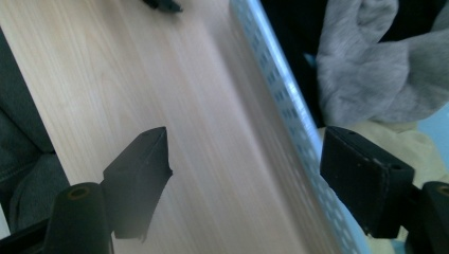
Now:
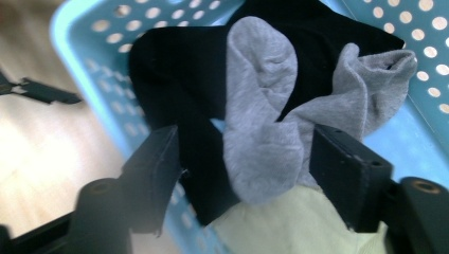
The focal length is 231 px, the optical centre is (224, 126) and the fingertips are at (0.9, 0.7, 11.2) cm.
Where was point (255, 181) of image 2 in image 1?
[348, 101]
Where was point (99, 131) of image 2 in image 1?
[191, 51]
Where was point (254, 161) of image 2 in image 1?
[358, 77]
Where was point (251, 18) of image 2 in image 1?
out of view
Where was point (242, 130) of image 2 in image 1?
[338, 57]
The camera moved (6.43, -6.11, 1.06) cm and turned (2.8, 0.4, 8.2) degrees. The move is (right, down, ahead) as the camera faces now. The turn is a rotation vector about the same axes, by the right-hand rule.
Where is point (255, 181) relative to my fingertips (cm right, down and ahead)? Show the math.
Match in image 1: (348, 101)
Lens distortion: small
Without the rotation = (348, 101) rotated by (-2.8, -0.4, -8.2) degrees = (341, 95)
Shift in x = 341 - 255 = 86 px
Pixels from centre = 341 - 224 = 117 px
Depth = (focal length * move right - pixels from centre * move ahead) / shift = (231 * 6.43 - 117 * 1.06) / 86 = (1485.33 - 124.02) / 86 = 1361.31 / 86 = 15.8 cm
Right of the camera = (x - centre x) * depth / focal length = (255 - 224) * 15.8 / 231 = 2.1 cm
Down from the camera = (y - centre y) * depth / focal length = (181 - 126) * 15.8 / 231 = 3.8 cm
From the fingertips = (right, down, depth) - fingertips = (2.1, 3.8, 15.8) - (0.9, 0.7, 11.2) = (1.2, 3.1, 4.6) cm
Would the fingertips close on that exact spot? no
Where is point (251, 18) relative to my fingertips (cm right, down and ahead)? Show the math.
Match in image 1: out of view, so can't triangulate
Depth by eye ≈ 17.3 cm
Right of the camera = (x - centre x) * depth / focal length = (251 - 224) * 17.3 / 231 = 2.0 cm
Down from the camera = (y - centre y) * depth / focal length = (18 - 126) * 17.3 / 231 = -8.1 cm
From the fingertips = (right, down, depth) - fingertips = (2.0, -8.1, 17.3) - (0.9, 0.7, 11.2) = (1.1, -8.8, 6.1) cm
Would the fingertips close on that exact spot? no
